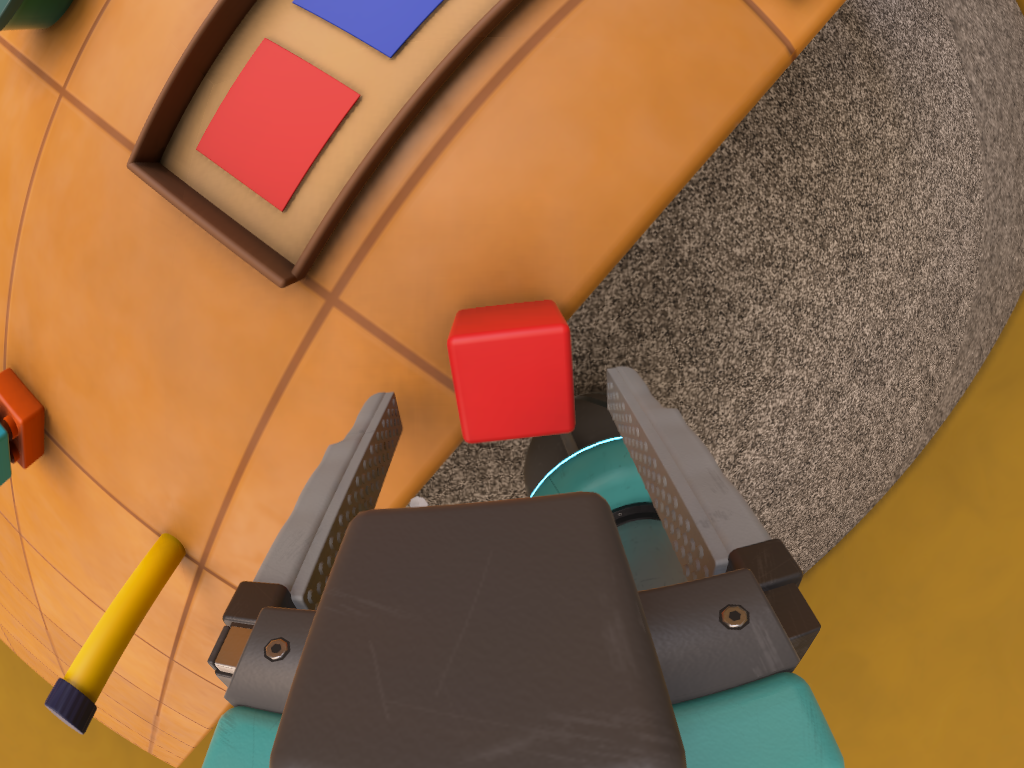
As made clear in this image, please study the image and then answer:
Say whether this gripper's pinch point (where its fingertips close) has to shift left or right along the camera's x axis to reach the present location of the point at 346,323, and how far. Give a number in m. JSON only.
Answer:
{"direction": "left", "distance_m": 0.065}

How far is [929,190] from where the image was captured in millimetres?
805

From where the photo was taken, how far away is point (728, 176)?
82.5 centimetres

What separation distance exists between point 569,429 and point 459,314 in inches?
2.33

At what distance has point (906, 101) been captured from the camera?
2.309 feet

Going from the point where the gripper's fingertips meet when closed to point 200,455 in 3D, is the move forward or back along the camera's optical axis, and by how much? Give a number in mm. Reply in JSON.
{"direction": "forward", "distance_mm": 29}

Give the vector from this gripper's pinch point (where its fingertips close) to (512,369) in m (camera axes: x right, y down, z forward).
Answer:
(0.004, -0.011, -0.026)

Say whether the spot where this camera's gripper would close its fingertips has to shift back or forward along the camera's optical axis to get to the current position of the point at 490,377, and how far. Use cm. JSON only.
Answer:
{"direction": "back", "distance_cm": 2.6}

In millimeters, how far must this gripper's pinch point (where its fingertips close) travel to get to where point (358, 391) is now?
66

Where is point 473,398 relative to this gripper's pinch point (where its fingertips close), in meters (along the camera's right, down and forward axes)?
(-0.009, -0.001, -0.023)

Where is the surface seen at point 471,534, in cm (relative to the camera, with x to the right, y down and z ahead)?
(-0.4, 1.6, 4.5)

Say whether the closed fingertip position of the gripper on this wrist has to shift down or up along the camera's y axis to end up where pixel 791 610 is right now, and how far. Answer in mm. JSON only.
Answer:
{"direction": "down", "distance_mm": 33}

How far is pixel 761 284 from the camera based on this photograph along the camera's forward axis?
925 mm

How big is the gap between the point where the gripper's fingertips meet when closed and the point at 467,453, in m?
0.93

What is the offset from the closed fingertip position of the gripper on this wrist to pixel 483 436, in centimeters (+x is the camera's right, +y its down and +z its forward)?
(-0.6, 1.2, -1.7)

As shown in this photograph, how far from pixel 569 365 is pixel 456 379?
0.04 metres

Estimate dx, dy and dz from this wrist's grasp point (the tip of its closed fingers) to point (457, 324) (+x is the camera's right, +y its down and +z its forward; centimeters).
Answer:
(-1.5, -2.6, -1.8)

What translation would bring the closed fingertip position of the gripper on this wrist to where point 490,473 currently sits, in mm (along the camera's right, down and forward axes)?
(-50, 220, 932)

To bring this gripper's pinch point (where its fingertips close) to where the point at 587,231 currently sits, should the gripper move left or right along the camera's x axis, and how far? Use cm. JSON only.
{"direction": "right", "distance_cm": 3.3}

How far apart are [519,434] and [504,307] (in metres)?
0.05
